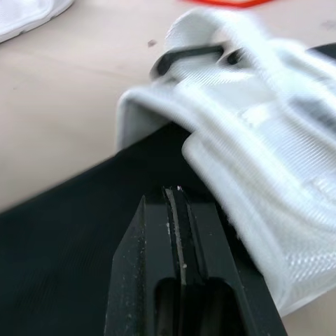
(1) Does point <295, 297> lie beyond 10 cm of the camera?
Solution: no
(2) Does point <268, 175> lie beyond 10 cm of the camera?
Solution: no
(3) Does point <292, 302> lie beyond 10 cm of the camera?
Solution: no
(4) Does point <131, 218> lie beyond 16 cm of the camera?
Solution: no
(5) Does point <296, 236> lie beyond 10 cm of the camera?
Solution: no
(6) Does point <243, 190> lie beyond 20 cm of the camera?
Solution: no
